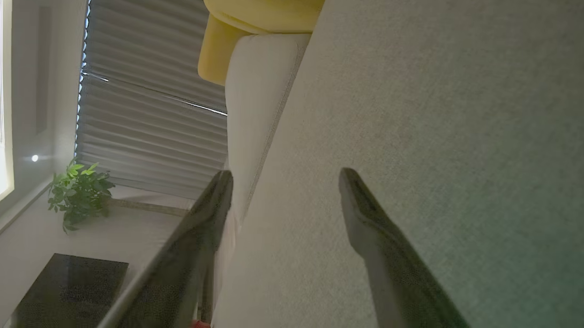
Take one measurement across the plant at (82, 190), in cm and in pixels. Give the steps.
Real size ≈ 71.0 cm
Edge pixels: (49, 206), (107, 179)
Apparent size = √((107 − 49)² + (206 − 179)²) = 64 px
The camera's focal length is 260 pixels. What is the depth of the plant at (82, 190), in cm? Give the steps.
Distance from the camera = focal length × real size ÷ apparent size = 260 × 71.0 ÷ 64 = 288.4 cm
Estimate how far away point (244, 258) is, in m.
0.405
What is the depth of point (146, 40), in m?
3.309
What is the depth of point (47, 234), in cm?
283.6
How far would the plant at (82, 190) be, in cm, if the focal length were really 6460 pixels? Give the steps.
Distance from the camera = focal length × real size ÷ apparent size = 6460 × 71.0 ÷ 64 = 7166.6 cm
